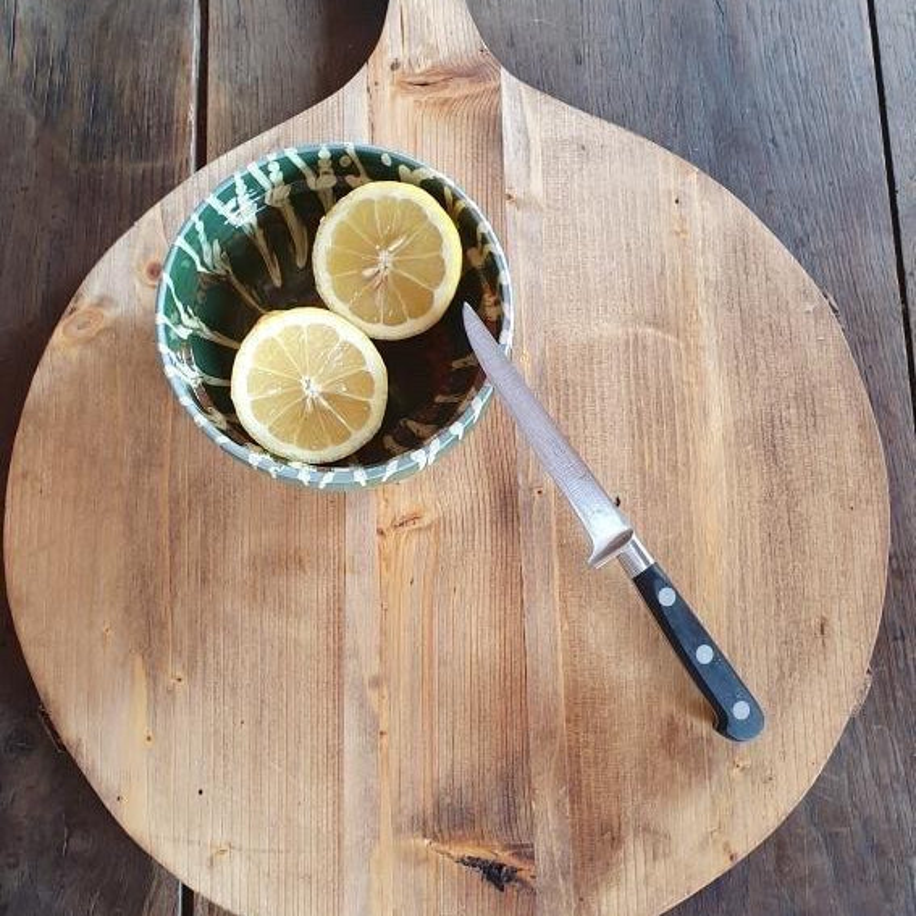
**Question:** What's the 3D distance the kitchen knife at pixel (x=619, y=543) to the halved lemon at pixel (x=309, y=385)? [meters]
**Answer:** The 3D distance between the kitchen knife at pixel (x=619, y=543) and the halved lemon at pixel (x=309, y=385) comes to 0.149 m.

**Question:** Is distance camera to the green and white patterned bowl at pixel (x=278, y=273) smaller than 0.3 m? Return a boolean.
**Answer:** false

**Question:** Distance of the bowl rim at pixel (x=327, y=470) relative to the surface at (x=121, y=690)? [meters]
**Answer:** distance from the surface at (x=121, y=690) to the bowl rim at pixel (x=327, y=470) is roughly 0.149 m

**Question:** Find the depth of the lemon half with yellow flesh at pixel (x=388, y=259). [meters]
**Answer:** The depth of the lemon half with yellow flesh at pixel (x=388, y=259) is 0.704 m.

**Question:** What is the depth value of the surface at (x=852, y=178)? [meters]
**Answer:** The surface at (x=852, y=178) is at a depth of 0.913 m.

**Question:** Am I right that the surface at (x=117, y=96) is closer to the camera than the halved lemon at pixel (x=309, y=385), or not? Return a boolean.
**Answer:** false

